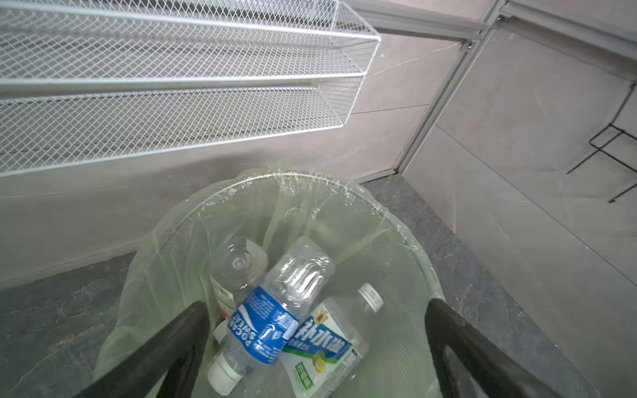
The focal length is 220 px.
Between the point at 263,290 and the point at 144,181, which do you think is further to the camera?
the point at 144,181

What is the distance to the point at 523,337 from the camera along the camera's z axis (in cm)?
50.4

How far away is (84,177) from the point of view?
0.333 meters

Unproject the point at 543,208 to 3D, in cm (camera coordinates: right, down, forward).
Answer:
(53.1, 3.9, 52.3)

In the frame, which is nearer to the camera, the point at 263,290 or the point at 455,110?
the point at 263,290

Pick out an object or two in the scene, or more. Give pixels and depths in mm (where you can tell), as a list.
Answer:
- upturned clear bottle [237, 271]
- green-and-white label [323, 347]: 230 mm

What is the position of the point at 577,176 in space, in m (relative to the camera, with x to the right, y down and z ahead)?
(0.545, -0.027, 0.466)

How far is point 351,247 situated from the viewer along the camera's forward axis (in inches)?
11.70

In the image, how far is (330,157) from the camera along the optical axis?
597 millimetres

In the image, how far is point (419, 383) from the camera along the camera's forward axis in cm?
17.7

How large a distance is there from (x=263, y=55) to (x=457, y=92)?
57.0 centimetres

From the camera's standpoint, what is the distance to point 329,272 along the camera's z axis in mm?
269

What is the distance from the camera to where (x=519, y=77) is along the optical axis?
507 millimetres

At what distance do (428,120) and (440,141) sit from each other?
7.2 centimetres

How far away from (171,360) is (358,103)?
53.4cm

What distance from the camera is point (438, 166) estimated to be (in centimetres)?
71.4

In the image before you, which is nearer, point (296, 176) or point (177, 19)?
point (177, 19)

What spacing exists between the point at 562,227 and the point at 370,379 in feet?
1.905
